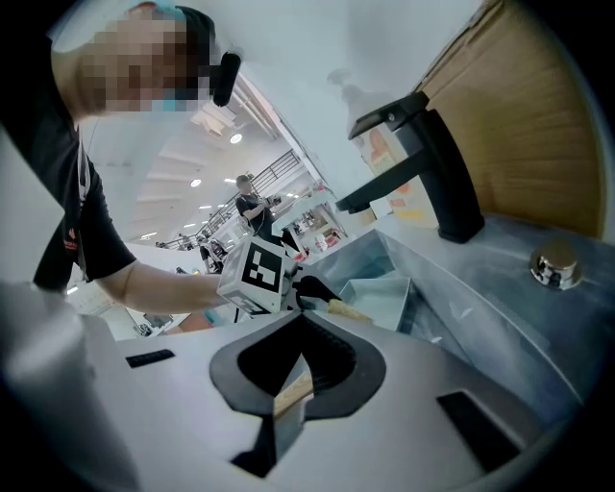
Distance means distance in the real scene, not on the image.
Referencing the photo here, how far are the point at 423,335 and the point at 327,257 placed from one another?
27.4 cm

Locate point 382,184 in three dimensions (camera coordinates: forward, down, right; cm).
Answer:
(11.6, -5.2, 7.0)

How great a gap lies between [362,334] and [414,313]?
0.812ft

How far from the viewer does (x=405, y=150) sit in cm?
13.6

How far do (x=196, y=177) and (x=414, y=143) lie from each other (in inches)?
297.52

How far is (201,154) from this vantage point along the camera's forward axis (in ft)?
15.043

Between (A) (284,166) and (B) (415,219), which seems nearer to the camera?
(B) (415,219)

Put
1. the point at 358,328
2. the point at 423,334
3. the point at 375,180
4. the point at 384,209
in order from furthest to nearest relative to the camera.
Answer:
1. the point at 384,209
2. the point at 423,334
3. the point at 375,180
4. the point at 358,328

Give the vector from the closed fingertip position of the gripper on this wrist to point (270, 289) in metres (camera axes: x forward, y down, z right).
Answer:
(0.060, 0.004, -0.035)

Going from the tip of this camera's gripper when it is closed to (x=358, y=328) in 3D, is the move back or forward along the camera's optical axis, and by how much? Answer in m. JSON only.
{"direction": "back", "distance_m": 0.030}

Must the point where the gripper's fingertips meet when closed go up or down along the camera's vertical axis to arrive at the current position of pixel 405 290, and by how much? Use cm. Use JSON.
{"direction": "down", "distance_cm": 5.0}

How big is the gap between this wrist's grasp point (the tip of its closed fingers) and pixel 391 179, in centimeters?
13.9

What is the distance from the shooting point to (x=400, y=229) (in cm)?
25.6

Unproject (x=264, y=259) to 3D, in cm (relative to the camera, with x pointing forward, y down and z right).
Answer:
(17.8, 2.3, -5.1)

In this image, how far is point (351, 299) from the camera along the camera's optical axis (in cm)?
36.0

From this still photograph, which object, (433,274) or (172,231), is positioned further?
(172,231)

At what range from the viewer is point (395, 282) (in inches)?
11.09

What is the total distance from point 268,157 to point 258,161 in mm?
551

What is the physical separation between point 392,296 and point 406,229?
0.153 meters

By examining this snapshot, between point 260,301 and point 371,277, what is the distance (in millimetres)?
333

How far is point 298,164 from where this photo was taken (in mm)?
6077

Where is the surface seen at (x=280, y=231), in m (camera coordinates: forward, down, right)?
(1.427, -0.108, -0.250)

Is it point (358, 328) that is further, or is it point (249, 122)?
point (249, 122)

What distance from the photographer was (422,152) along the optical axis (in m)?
0.105

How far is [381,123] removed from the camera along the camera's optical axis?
13.4 cm

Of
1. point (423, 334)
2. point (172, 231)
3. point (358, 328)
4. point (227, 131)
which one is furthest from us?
point (172, 231)

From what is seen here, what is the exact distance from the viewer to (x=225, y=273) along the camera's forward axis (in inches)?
6.97
